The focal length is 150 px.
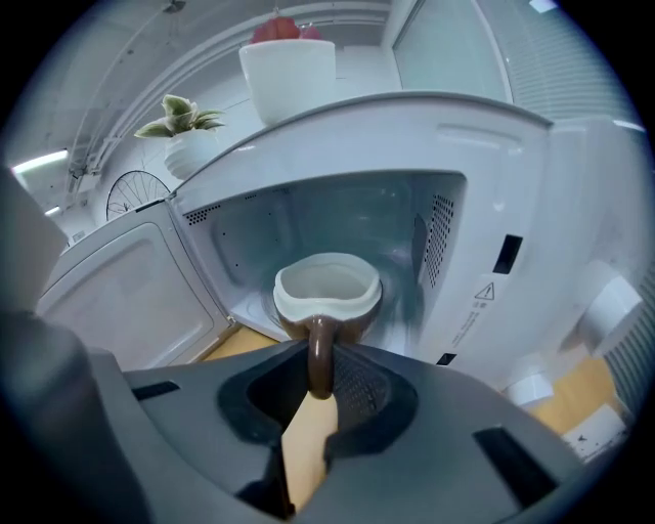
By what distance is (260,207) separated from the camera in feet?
0.999

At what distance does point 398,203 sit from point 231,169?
0.973 ft

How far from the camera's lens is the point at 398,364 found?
6.4 centimetres

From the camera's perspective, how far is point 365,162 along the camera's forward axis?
0.201 ft

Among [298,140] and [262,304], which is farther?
[262,304]

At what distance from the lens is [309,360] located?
0.300ft

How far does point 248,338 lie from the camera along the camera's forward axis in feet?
0.827

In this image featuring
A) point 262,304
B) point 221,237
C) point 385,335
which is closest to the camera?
point 385,335

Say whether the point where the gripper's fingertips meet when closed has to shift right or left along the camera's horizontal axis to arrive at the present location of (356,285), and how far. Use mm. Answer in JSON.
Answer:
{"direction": "right", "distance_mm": 37}

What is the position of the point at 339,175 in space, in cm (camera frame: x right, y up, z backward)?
(0.7, 4.4, -7.0)

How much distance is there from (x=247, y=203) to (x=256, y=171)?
219 mm

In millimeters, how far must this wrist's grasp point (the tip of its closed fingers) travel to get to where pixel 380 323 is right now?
119

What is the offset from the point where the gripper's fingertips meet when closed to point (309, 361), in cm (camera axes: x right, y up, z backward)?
(-0.3, -1.1, 1.5)

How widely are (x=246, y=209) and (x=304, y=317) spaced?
0.254 meters

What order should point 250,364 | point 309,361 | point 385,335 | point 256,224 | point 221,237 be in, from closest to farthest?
point 250,364, point 309,361, point 385,335, point 221,237, point 256,224

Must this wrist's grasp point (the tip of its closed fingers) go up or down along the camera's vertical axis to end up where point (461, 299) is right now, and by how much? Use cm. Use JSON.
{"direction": "up", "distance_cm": 3.2}

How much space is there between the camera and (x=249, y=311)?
9.62 inches

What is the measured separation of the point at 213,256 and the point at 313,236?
0.245m

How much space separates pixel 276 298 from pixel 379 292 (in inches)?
3.36

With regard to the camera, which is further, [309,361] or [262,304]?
[262,304]

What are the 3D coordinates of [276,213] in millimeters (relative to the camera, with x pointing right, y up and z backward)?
(-117, 123, -357)

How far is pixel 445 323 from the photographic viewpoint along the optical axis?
8.7 centimetres

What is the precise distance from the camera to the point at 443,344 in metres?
0.095

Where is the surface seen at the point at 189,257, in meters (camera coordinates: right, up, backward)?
(-0.196, 0.009, -0.183)

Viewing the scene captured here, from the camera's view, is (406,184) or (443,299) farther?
(406,184)

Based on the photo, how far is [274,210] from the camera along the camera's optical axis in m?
0.349

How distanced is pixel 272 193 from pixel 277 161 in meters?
0.286
